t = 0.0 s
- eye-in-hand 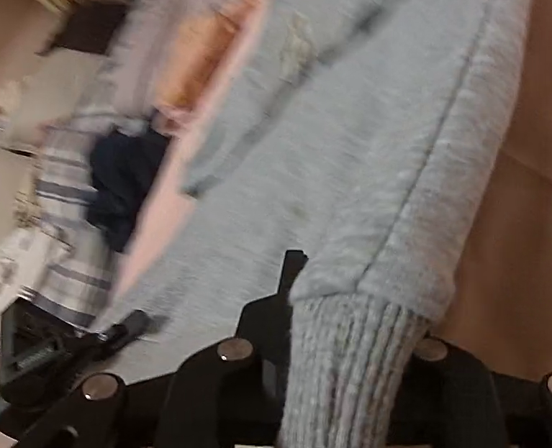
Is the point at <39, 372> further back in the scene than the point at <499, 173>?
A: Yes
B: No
A
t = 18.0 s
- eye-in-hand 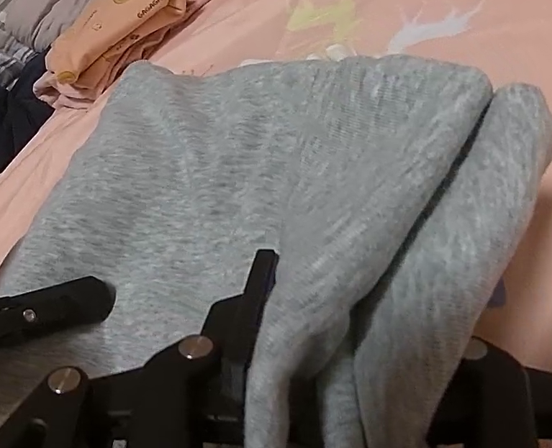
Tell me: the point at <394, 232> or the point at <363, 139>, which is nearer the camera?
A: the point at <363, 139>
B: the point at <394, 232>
B
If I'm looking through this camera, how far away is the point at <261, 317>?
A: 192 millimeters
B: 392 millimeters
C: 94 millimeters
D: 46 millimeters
C
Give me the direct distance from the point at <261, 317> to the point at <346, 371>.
21 millimeters
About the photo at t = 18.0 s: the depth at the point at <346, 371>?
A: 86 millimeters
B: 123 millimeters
A
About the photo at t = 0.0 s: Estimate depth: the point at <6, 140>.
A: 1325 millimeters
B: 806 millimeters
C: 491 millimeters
A
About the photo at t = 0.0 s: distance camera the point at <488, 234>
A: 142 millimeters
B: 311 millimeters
A
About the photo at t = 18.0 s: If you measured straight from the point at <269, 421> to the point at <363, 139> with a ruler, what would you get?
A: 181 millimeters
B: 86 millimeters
B
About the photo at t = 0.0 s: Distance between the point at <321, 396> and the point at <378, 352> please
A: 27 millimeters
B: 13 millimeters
B
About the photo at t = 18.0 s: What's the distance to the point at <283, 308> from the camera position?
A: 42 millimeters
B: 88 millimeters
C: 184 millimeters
B
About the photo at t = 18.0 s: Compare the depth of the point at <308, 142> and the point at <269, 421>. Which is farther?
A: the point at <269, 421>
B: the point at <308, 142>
B
